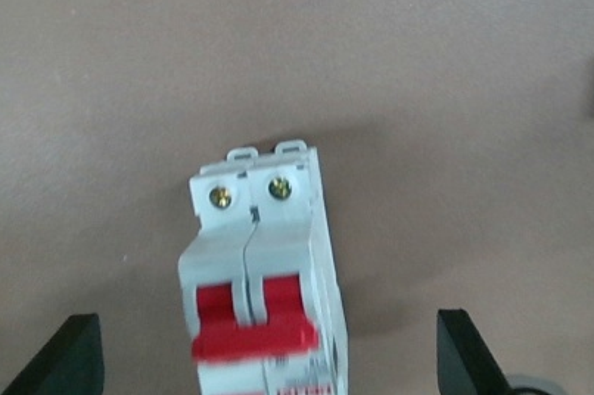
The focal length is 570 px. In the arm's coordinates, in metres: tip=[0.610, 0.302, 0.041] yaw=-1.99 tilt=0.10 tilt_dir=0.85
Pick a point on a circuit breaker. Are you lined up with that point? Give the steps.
Circuit breaker: pixel (263, 296)
Where the gripper would land: (269, 321)
Gap right in the image ≈ 0.002 m
Gap up in the image ≈ 0.015 m
Image right, in the arm's axes = (cos(yaw), sin(yaw)) = (cos(-1.99), sin(-1.99)) = (-0.407, -0.913)
Image up, in the arm's axes = (-sin(yaw), cos(yaw)) = (0.913, -0.407)
Move = gap right × image right + gap up × image up = 0.002 × (-0.407, -0.913) + 0.015 × (0.913, -0.407) = (0.013, -0.008) m
Goal = tip + move = (0.610, 0.302) + (0.013, -0.008) = (0.623, 0.294) m
Distance to move = √(0.013² + (-0.008)²) = 0.015 m
Lined up (within 0.02 m)? 0.015 < 0.02, so yes
